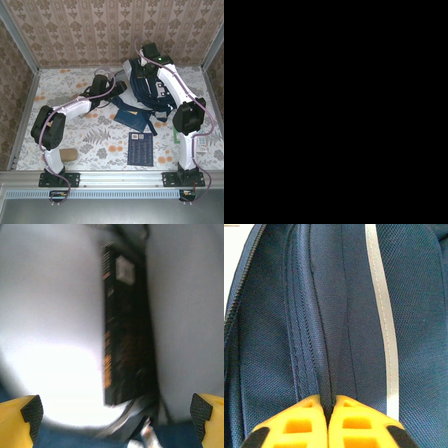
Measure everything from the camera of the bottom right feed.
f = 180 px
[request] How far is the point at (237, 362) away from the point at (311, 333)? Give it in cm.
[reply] 4.7 centimeters.
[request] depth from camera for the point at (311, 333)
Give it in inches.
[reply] 3.2 inches.
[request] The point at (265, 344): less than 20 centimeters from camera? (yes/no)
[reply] Yes.
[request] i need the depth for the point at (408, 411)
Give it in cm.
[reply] 13.1 centimeters.
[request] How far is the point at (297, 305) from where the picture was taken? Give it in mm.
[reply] 96 millimeters.
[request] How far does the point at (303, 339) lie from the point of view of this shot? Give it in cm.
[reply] 9.3 centimeters.
